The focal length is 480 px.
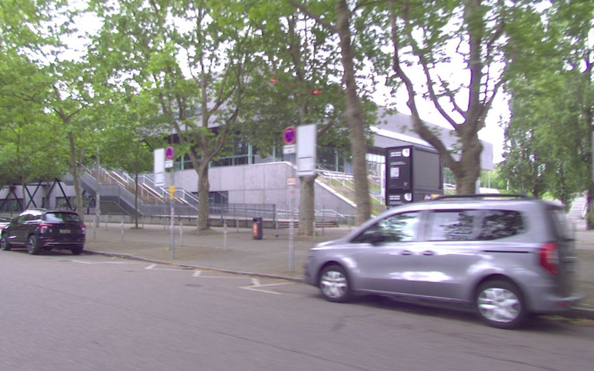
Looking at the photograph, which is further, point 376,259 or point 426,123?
point 426,123

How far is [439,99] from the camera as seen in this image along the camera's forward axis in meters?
18.3

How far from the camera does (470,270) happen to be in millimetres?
6942

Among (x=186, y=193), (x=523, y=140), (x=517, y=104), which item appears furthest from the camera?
(x=523, y=140)

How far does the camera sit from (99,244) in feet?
63.3

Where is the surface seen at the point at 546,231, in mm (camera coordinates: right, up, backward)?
(3294, -595, -6538)

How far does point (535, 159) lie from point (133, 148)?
4386 cm

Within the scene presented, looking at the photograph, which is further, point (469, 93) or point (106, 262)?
point (469, 93)

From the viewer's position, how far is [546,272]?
251 inches

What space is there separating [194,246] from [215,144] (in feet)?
36.3

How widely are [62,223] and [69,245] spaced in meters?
0.86

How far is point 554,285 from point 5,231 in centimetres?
1881

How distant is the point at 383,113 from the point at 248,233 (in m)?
10.3

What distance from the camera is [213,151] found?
27.9m

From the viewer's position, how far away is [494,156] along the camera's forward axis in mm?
57465

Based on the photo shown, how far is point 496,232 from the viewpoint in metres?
6.87

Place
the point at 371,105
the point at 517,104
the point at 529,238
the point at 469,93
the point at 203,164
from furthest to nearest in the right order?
the point at 203,164 → the point at 371,105 → the point at 469,93 → the point at 517,104 → the point at 529,238

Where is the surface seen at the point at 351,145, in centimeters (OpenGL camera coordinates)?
(135, 98, -1213)

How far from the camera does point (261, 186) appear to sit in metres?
48.9

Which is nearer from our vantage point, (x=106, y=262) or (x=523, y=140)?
(x=106, y=262)

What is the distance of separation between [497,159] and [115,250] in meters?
49.5

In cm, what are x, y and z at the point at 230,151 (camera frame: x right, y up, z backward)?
(-452, 220, -3189)

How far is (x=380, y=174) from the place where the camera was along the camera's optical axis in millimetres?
56852
